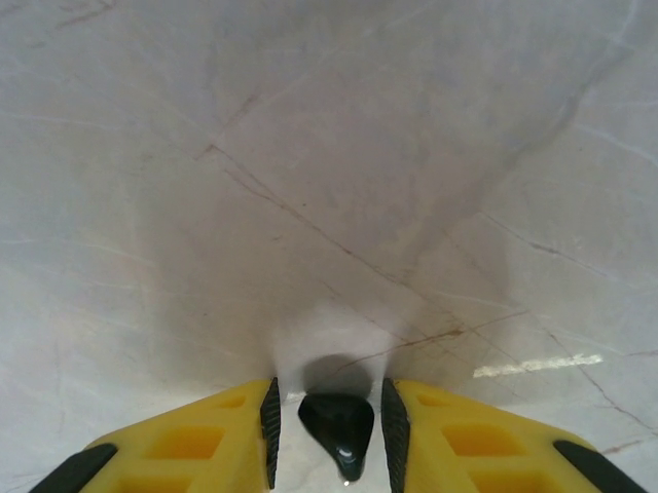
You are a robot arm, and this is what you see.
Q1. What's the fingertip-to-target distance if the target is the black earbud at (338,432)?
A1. Around 8mm to the black earbud at (338,432).

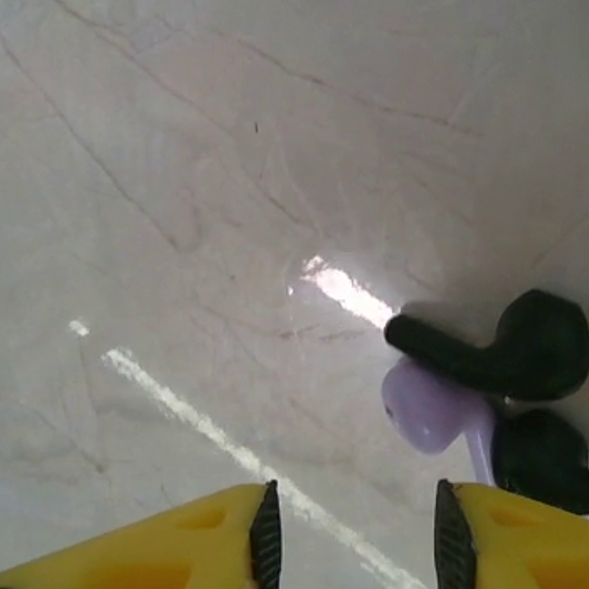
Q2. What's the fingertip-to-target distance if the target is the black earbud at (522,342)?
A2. Around 34mm to the black earbud at (522,342).

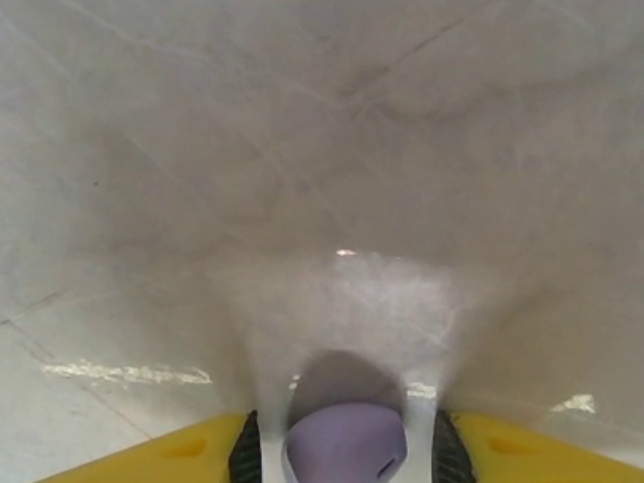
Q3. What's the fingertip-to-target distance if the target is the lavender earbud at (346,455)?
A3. Around 6mm to the lavender earbud at (346,455).

